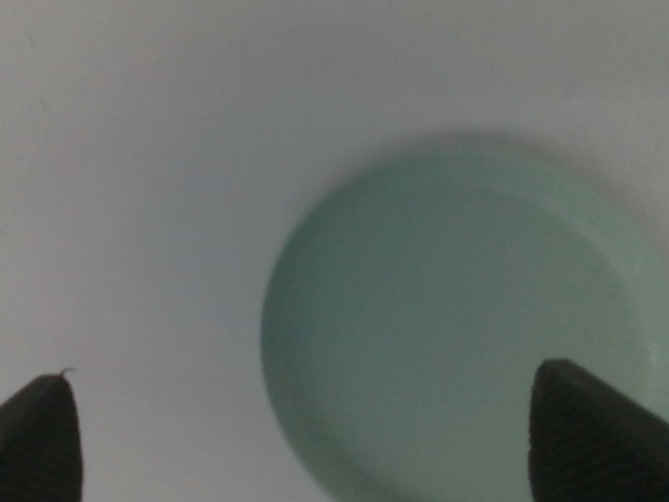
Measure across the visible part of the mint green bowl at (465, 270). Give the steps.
True size ≈ 18.7 cm
Edges: (296, 453), (628, 219)
Apparent size = sqrt((628 - 296)^2 + (453 - 219)^2) = 406 px
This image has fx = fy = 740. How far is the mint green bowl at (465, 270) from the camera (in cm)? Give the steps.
Distance = focal length * true size / apparent size = 740 * 18.7 / 406 = 34.1 cm
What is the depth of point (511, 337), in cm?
33.8
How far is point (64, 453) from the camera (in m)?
0.109
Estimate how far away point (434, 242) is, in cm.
35.3
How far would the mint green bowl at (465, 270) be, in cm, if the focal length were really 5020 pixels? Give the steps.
Distance = focal length * true size / apparent size = 5020 * 18.7 / 406 = 231.2 cm
